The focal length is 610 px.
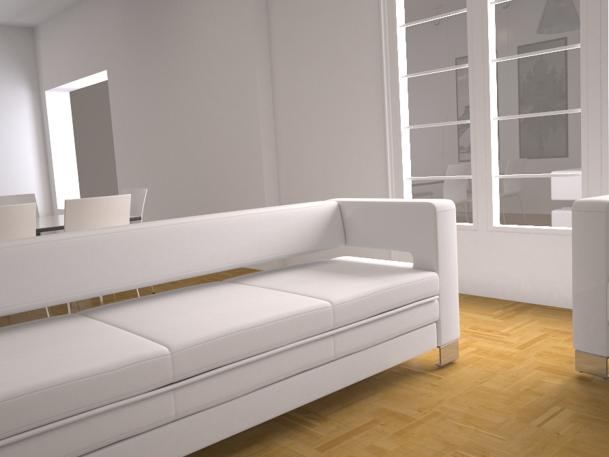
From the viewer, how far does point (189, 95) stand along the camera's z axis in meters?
6.76

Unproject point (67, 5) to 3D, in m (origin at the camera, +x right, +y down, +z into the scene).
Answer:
(-3.41, -3.21, 8.70)

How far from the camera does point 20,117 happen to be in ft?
32.3

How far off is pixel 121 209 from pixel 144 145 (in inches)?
140

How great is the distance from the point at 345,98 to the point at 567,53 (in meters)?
1.93

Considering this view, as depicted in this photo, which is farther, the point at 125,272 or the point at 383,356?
the point at 383,356

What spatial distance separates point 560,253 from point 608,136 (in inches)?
31.9

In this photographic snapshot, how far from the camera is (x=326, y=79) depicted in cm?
542

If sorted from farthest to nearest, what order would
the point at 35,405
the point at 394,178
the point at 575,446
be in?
1. the point at 394,178
2. the point at 575,446
3. the point at 35,405

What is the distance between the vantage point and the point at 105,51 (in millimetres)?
8123

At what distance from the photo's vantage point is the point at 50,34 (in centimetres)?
941

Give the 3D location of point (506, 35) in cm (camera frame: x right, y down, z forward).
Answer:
(140, -133, 418)

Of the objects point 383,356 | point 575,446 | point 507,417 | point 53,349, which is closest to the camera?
point 53,349

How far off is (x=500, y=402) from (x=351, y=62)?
133 inches

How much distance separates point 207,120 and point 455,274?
13.6ft

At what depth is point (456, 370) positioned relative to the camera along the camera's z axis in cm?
304

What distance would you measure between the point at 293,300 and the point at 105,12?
269 inches

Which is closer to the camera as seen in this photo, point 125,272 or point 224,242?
point 125,272

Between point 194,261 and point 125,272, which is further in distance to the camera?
point 194,261

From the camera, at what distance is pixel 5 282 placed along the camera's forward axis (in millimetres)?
2214

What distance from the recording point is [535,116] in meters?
4.10

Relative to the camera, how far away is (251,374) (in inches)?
87.0

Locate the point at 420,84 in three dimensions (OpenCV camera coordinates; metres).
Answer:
(0.91, -1.13, 4.75)
